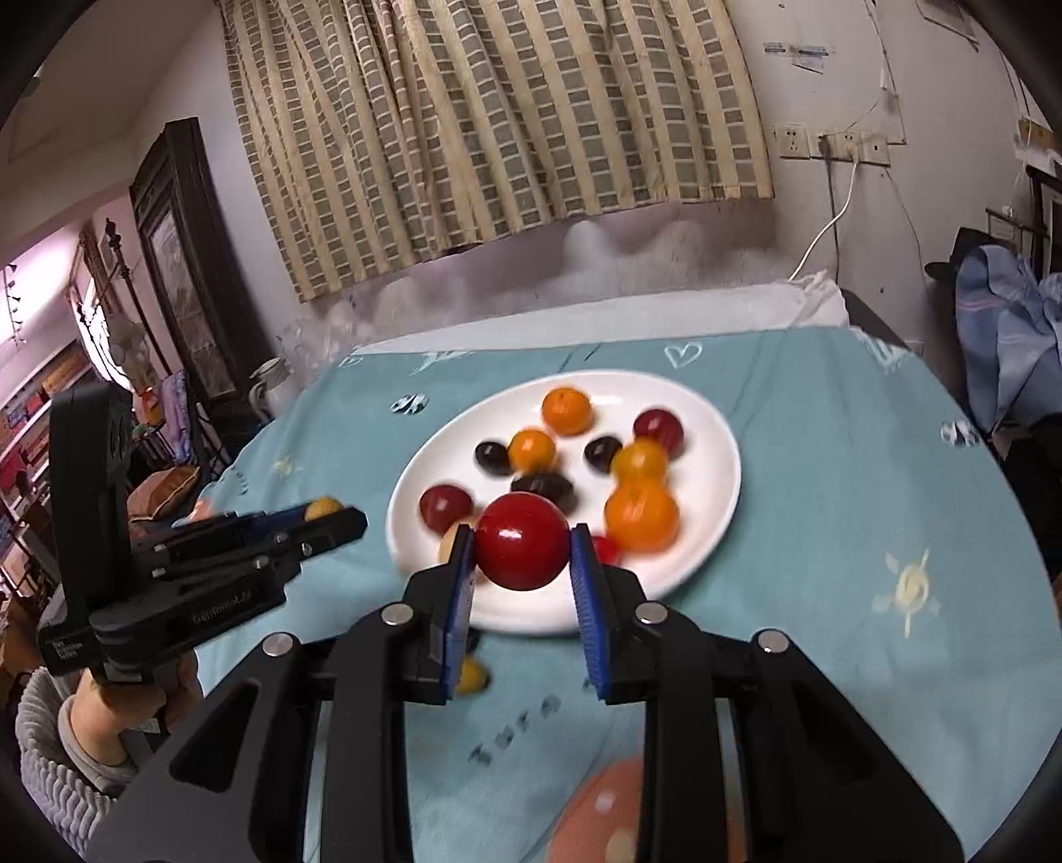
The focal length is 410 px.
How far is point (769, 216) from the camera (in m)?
0.779
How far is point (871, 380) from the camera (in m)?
0.262
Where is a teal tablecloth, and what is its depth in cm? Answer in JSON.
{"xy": [863, 505], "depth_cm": 18.7}
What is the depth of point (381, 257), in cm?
110.1
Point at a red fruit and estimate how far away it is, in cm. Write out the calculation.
Pixel: (522, 542)
Opposite edges: (523, 492), (523, 591)
Size in pixels = 591 - 492 = 99 px
True size ≈ 3.0 cm
Depth = focal length · true size / size in pixels = 410 · 3.0 / 99 = 12.4 cm
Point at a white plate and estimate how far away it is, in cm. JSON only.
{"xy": [717, 465], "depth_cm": 25.7}
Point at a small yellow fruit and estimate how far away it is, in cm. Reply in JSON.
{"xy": [321, 508], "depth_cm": 19.2}
